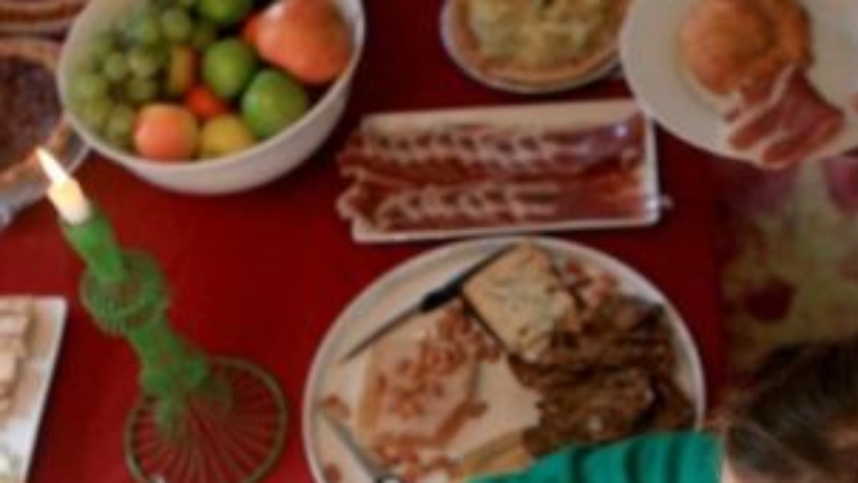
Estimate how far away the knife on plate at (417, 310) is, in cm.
149.9
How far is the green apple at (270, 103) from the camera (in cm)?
155.4
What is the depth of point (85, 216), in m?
1.210
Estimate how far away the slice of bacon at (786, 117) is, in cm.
144.8
